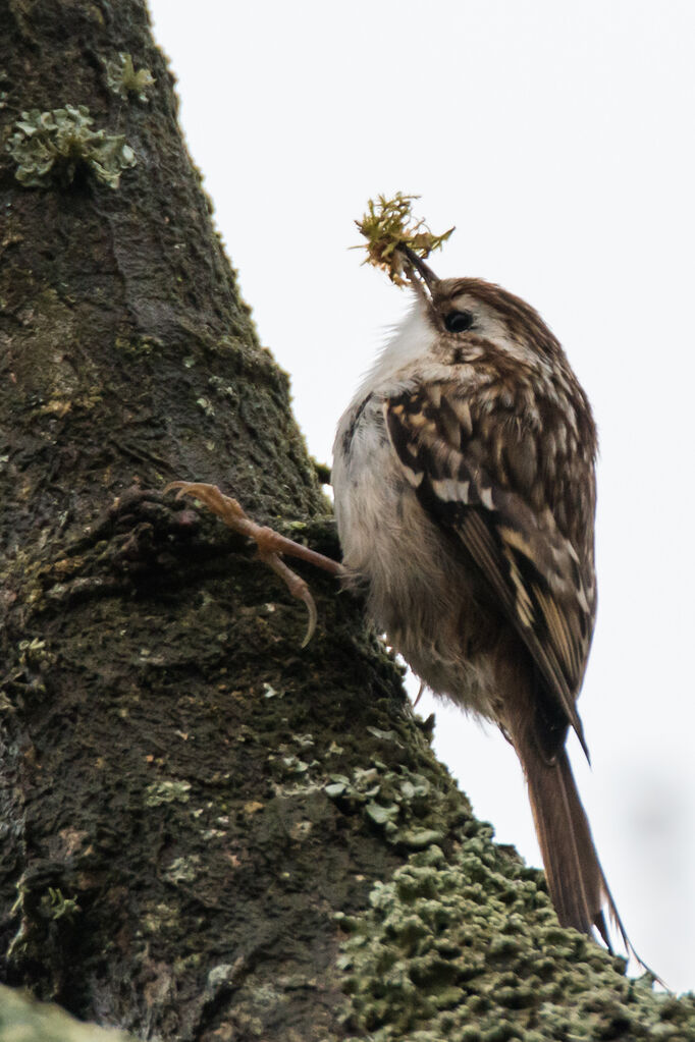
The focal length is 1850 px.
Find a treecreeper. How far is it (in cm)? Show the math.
Position in the image: (475, 540)
Opposite edges: (403, 242), (569, 925)
Apparent span = √((569 - 403)² + (925 - 242)²) = 703 px
Actual span ≈ 10.8 cm
Depth = focal length × actual span / apparent span = 1850 × 10.8 / 703 = 28.4 cm
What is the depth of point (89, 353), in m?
0.252
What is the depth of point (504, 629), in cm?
28.2
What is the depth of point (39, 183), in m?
0.264
